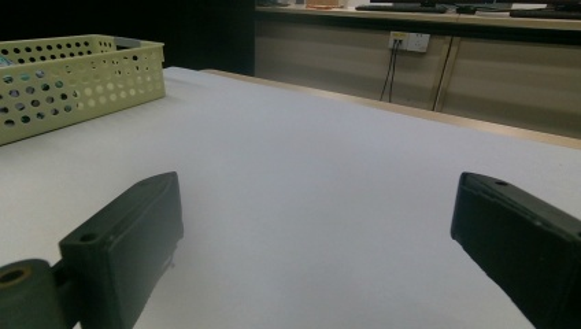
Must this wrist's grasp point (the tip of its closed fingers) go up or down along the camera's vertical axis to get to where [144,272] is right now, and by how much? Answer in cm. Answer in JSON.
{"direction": "down", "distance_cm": 1.9}

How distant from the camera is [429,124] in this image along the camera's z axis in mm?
405

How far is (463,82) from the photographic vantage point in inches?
50.75

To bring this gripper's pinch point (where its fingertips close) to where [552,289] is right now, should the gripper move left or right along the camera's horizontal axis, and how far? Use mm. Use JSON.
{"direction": "right", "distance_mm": 44}

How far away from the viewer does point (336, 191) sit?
26.8cm

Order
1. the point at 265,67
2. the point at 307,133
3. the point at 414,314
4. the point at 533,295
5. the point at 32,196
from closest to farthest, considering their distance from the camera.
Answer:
the point at 533,295, the point at 414,314, the point at 32,196, the point at 307,133, the point at 265,67

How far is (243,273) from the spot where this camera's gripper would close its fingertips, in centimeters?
10.8

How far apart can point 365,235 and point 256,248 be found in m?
0.08

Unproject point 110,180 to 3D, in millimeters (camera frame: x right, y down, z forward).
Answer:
(-170, 16, 281)

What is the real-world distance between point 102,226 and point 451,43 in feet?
4.86

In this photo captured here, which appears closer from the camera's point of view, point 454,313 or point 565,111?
point 454,313

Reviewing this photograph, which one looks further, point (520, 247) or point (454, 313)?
point (454, 313)

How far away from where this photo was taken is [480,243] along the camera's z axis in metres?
0.08

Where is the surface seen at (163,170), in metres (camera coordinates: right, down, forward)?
(-0.125, 0.007, 0.295)

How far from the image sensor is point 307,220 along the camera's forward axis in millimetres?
234

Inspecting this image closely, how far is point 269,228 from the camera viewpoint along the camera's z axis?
22.5cm

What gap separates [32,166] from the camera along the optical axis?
301mm

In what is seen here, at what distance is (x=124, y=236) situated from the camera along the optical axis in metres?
0.06

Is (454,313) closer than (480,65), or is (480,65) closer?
(454,313)

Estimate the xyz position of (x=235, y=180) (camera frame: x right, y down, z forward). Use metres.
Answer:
(-0.052, 0.015, 0.281)

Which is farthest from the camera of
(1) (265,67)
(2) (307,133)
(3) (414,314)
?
(1) (265,67)

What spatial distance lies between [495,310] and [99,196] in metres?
0.30

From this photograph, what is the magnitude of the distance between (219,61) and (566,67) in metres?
1.34

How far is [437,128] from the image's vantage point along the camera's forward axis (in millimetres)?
393

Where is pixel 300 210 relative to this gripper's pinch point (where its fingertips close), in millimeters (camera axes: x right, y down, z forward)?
(0, 31, 131)

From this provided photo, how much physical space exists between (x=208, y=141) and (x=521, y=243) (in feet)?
1.06

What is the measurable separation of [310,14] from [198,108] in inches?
47.34
